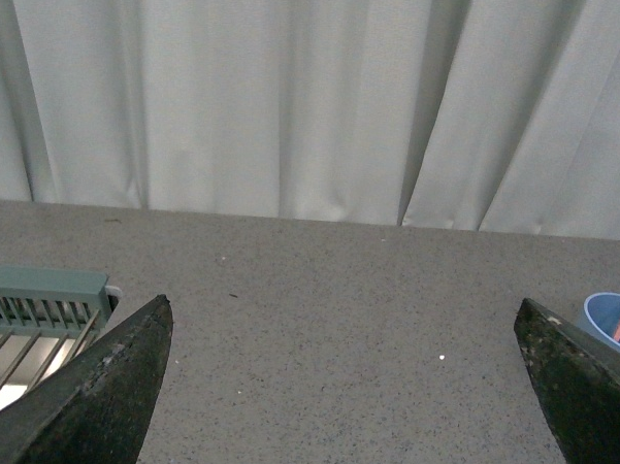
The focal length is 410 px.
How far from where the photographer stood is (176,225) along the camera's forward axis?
2.036ft

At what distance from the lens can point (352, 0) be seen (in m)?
0.495

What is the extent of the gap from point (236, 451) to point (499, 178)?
0.525 m

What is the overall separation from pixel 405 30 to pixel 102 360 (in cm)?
52.9

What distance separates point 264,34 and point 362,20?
12.2cm

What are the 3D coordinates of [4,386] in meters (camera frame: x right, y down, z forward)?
(-0.320, 0.162, 0.421)

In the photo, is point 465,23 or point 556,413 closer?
point 556,413

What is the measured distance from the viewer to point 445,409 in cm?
39.3

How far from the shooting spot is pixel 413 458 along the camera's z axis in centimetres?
35.1

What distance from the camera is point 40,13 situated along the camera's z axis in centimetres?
49.1

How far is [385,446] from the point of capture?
35.7 cm

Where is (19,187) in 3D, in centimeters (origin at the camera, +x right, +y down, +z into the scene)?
(-45.5, -7.0, 63.1)

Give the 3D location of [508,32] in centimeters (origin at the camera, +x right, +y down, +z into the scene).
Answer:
(24.3, -24.5, 50.6)

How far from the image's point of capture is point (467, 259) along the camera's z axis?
601mm

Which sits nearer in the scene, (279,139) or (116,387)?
(116,387)

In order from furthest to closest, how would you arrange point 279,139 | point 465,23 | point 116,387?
point 279,139 → point 465,23 → point 116,387

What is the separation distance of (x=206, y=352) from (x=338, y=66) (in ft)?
1.268

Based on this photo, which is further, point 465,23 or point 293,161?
point 293,161

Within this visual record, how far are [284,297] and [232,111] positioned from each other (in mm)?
263

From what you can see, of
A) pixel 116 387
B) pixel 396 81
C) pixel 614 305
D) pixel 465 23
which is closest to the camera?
pixel 116 387

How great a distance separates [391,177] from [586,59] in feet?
0.906

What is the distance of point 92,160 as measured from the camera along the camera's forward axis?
1.992 ft

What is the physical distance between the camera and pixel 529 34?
1.690 feet
